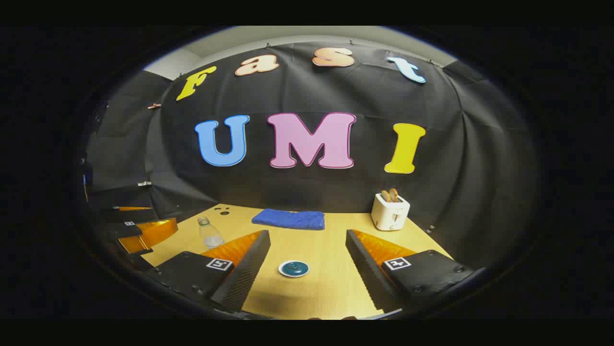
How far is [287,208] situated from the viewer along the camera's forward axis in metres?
0.765

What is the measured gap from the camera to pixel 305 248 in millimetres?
580

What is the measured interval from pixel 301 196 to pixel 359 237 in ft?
1.981

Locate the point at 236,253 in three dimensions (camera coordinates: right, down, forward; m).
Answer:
(-0.049, 0.054, 0.099)

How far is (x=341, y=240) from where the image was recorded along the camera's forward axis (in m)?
0.612

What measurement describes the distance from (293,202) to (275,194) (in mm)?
97

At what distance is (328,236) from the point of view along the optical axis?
2.153 ft

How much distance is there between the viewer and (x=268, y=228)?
70.4 cm

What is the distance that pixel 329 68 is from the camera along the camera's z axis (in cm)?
50.8

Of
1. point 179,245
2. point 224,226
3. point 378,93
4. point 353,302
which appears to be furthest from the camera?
point 224,226

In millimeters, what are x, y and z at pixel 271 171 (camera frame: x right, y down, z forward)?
(-147, -86, 699)

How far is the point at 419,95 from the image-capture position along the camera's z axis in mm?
499

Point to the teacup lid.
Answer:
(293, 268)

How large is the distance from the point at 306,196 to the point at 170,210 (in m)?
0.852

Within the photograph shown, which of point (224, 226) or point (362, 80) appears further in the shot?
point (224, 226)

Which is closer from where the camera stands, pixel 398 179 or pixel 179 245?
pixel 179 245

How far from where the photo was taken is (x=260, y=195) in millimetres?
750

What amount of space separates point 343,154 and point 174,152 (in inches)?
36.13
